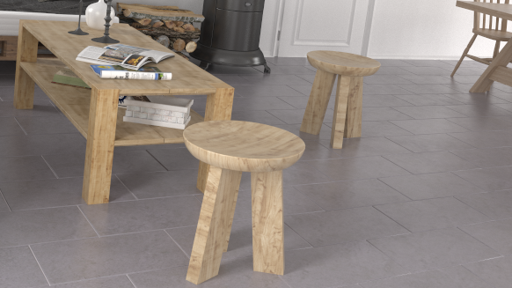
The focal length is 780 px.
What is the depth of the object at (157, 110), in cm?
351.2
